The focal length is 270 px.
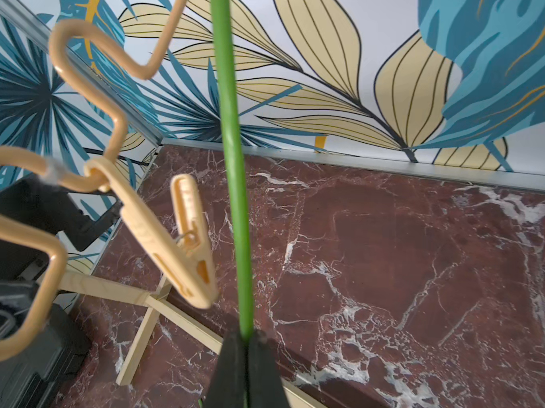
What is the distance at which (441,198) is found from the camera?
0.406m

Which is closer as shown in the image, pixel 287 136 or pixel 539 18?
pixel 539 18

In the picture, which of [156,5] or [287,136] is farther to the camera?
[287,136]

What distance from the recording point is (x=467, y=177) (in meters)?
0.417

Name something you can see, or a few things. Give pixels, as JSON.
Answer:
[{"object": "peg", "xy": [172, 244]}]

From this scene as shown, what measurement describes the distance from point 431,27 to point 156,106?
56.8 centimetres

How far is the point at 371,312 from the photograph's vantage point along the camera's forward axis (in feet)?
1.249

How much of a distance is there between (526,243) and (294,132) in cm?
34.3

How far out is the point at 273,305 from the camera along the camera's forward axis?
43.1 cm

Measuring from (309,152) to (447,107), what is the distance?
0.234 meters

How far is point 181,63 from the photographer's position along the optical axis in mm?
449

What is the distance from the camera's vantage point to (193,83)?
49.0cm

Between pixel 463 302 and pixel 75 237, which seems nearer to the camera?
pixel 75 237

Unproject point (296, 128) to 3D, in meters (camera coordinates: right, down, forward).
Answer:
(0.040, -0.131, 0.494)

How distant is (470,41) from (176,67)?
419mm

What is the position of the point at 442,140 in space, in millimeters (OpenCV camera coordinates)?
(233, -84, 401)

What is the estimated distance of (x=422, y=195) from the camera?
1.364 feet

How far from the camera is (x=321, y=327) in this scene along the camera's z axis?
39.4 cm
